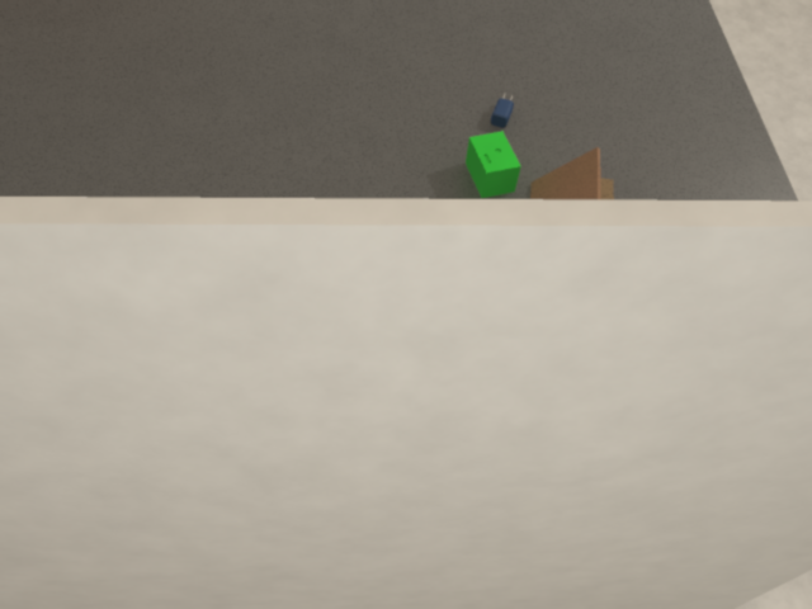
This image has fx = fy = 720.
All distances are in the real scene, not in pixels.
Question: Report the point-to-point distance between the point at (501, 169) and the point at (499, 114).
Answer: 156 mm

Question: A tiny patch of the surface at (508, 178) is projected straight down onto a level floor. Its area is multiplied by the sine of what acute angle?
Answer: 0 deg

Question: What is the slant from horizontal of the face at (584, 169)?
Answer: 48 deg

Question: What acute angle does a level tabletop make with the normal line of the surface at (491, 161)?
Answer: 87 deg

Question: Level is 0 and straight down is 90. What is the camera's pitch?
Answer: 56 deg

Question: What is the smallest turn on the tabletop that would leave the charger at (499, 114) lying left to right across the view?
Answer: 71 deg

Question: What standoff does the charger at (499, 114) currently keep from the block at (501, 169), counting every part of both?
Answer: 67 mm

